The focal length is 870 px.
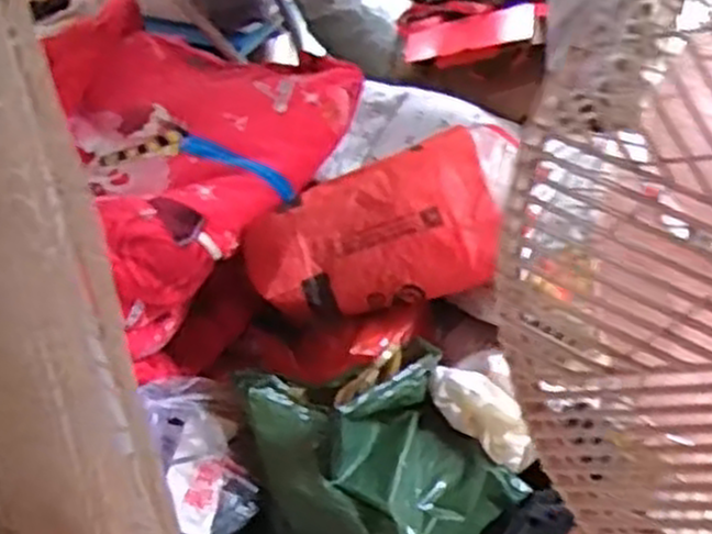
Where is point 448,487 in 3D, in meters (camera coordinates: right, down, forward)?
(0.128, 0.307, 1.198)

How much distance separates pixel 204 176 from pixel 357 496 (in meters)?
0.527

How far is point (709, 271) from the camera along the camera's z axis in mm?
341

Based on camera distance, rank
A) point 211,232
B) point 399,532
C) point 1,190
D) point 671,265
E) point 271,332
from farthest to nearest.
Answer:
point 271,332 → point 211,232 → point 399,532 → point 1,190 → point 671,265

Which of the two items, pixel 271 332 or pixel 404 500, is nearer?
pixel 404 500

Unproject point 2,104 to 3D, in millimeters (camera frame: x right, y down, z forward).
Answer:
(-216, -98, 526)

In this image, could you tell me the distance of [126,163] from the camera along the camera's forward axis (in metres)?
1.311

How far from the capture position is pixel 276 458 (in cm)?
117.0

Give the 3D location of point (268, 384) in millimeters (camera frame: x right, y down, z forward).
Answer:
(-129, 172, 1256)

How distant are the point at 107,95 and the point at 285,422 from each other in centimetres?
60.2

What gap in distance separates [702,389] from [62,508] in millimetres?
442

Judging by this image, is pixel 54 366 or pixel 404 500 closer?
pixel 54 366

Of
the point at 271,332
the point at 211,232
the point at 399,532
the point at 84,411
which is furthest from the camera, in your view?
the point at 271,332

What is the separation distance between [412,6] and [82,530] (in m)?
1.566

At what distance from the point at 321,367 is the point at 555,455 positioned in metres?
1.033

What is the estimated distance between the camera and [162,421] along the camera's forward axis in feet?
4.020

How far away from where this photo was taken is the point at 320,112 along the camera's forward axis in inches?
57.95

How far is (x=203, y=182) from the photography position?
1.287m

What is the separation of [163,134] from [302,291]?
0.327 m

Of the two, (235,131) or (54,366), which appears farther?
(235,131)

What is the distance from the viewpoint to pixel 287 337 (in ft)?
4.653

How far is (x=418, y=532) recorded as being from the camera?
3.624 ft

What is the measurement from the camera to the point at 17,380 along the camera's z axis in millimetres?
548
